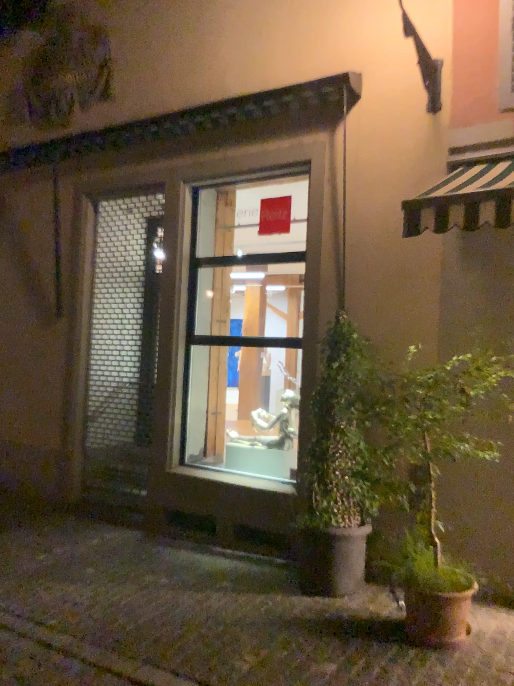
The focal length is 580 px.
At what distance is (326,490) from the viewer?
453 cm

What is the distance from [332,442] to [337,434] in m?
0.11

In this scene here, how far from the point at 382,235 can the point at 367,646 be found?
3.15 m

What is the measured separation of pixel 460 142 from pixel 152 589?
14.2 feet

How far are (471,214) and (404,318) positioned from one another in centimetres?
167

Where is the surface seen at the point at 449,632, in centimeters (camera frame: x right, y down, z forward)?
(118, 181, 352)

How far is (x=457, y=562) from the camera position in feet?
14.6

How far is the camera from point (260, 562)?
4938mm

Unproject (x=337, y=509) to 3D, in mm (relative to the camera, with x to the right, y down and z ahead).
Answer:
(630, 1342, 4457)

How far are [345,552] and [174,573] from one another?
4.81 feet

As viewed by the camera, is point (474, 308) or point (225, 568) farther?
point (225, 568)

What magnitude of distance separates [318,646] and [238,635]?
520 mm

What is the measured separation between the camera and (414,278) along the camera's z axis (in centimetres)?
474

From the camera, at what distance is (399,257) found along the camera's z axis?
15.9 ft

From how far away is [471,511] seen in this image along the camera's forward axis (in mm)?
4438

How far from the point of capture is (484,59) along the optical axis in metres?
4.38

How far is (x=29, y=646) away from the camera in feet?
11.8

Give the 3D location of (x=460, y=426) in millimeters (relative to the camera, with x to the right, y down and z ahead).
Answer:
(1333, 590, 3754)

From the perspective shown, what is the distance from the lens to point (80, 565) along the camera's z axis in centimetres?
498
